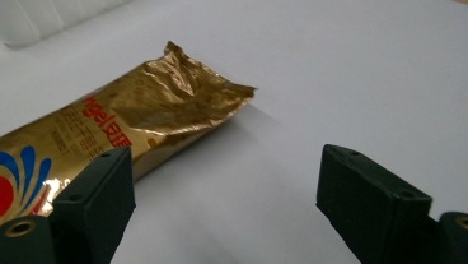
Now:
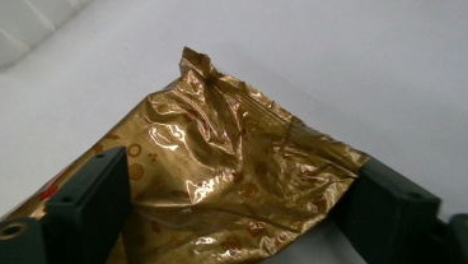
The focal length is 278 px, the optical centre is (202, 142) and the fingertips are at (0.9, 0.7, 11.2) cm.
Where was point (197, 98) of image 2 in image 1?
[175, 66]
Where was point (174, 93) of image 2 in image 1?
[162, 62]
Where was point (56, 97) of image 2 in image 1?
[66, 69]
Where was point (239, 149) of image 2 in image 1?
[196, 93]
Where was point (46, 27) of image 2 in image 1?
[58, 26]
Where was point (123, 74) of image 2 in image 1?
[119, 60]
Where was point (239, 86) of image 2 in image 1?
[197, 64]
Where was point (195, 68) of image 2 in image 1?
[174, 52]
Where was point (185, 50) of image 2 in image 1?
[168, 43]
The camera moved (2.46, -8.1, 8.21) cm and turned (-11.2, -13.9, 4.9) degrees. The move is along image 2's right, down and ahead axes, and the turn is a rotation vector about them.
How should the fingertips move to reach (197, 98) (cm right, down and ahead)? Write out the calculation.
Match in image 1: (175, 66)
Lens distortion: small
Corrected for the turn = (175, 66) rotated by (11.2, 13.9, -4.9) degrees = (234, 3)
Disparity in y = 3 - 98 = -95 px
Pixels from centre = 3 - 142 = -139 px
Depth = (focal length * move down - pixels from centre * move ahead) / disparity = (278 * (-8.1) - (-139) * 8.21) / (-95) = (-2251.8 - (-1141.19)) / (-95) = -1110.61 / (-95) = 11.7 cm
Right of the camera = (x - centre x) * depth / focal length = (197 - 202) * 11.7 / 278 = -0.2 cm
Down from the camera = (y - centre y) * depth / focal length = (98 - 142) * 11.7 / 278 = -1.9 cm
From the fingertips = (right, down, depth) - fingertips = (-0.2, -1.9, 11.7) - (0.9, 0.7, 11.2) = (-1.1, -2.6, 0.5) cm
Is that point where the fingertips would close? no
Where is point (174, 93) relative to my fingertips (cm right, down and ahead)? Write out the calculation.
Match in image 1: (162, 62)
Lens distortion: small
Corrected for the turn = (162, 62) rotated by (11.2, 13.9, -4.9) degrees = (220, 1)
Disparity in y = 1 - 93 = -92 px
Pixels from centre = 1 - 142 = -141 px
Depth = (focal length * move down - pixels from centre * move ahead) / disparity = (278 * (-8.1) - (-141) * 8.21) / (-92) = (-2251.8 - (-1157.61)) / (-92) = -1094.19 / (-92) = 11.9 cm
Right of the camera = (x - centre x) * depth / focal length = (174 - 202) * 11.9 / 278 = -1.2 cm
Down from the camera = (y - centre y) * depth / focal length = (93 - 142) * 11.9 / 278 = -2.1 cm
From the fingertips = (right, down, depth) - fingertips = (-1.2, -2.1, 11.9) - (0.9, 0.7, 11.2) = (-2.1, -2.8, 0.7) cm
Is that point where the fingertips would close? no
